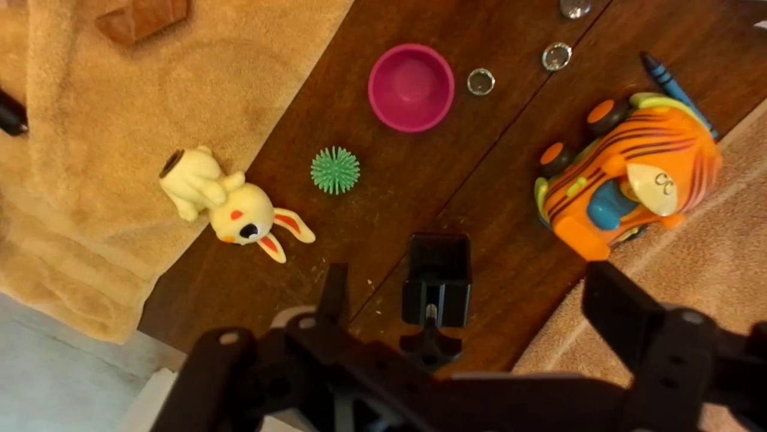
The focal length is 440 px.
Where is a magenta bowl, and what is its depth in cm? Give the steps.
Pixel: (411, 88)
Opposite edges: (411, 44), (411, 132)
Span in the image = 132 - 44 = 88 px
True span: about 6.0 cm
Distance = focal length * true span / span in the image = 440 * 6.0 / 88 = 30.0 cm
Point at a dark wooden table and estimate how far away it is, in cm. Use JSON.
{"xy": [398, 191], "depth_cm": 38.6}
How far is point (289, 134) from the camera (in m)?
0.371
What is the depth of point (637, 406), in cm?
7.6
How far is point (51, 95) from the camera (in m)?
0.347
